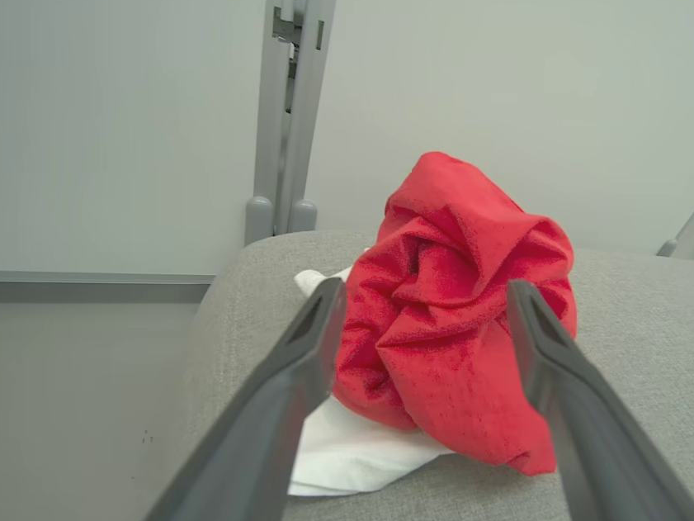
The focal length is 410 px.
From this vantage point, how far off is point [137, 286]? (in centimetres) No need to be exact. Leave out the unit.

72

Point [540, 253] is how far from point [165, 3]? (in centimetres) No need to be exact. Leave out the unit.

50

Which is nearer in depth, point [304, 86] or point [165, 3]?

point [165, 3]

